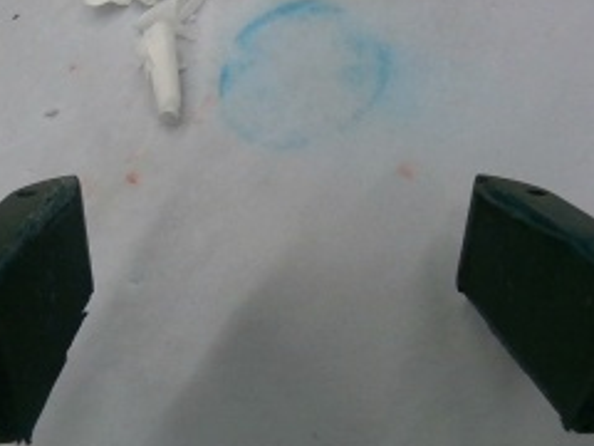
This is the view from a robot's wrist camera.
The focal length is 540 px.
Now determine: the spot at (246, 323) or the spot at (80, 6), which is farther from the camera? the spot at (80, 6)
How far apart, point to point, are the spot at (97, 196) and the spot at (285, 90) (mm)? 58 mm
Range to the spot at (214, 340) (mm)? 117 mm
